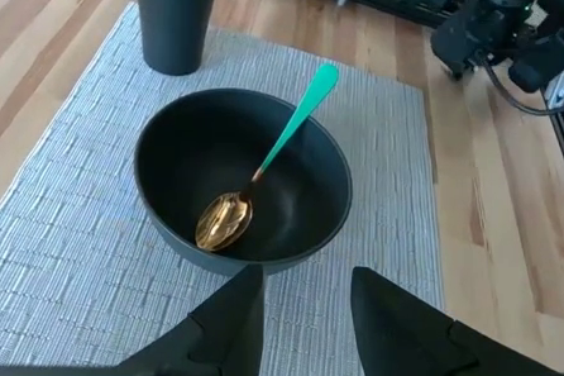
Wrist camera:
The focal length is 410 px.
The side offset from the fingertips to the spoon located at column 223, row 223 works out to 5.3 cm left.
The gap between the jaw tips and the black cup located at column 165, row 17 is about 34.2 cm.
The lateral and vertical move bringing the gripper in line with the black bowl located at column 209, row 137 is 6.9 cm left and 0.1 cm up.
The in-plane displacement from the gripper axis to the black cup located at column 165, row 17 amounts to 11.4 cm left and 9.9 cm up.
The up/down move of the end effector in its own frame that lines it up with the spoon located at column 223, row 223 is 5.6 cm down.
